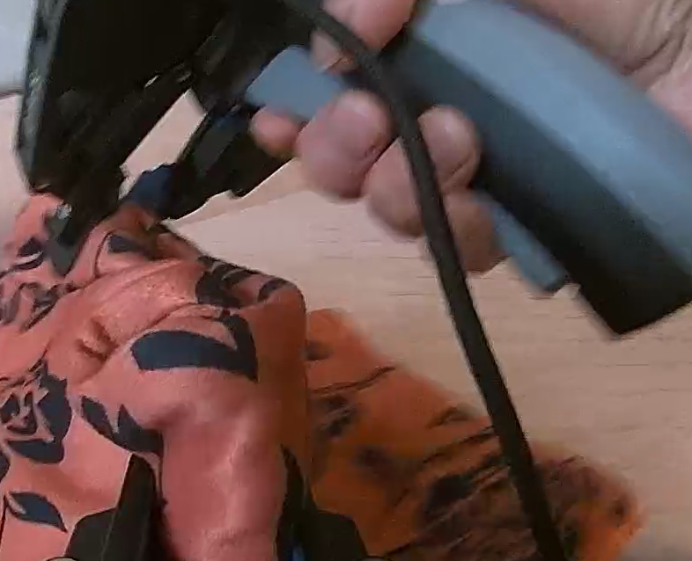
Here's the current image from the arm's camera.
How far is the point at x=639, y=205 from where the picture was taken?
0.084 m
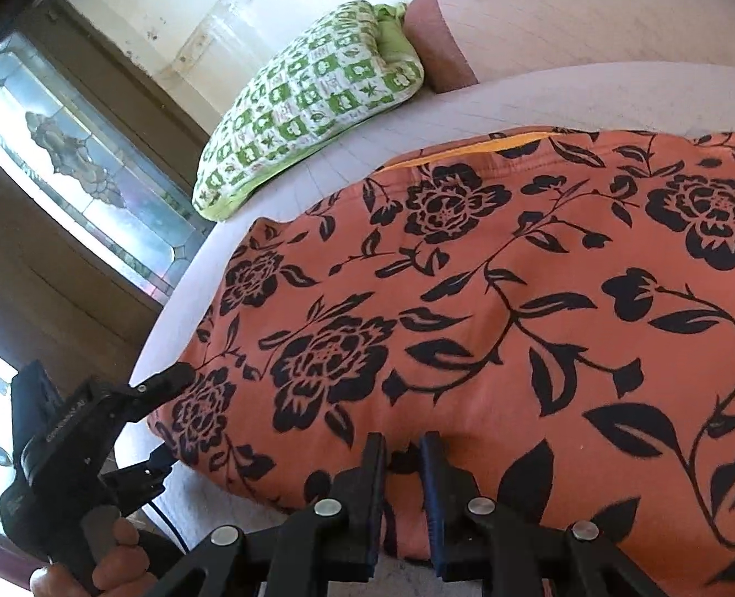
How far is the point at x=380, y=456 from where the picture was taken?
0.099 m
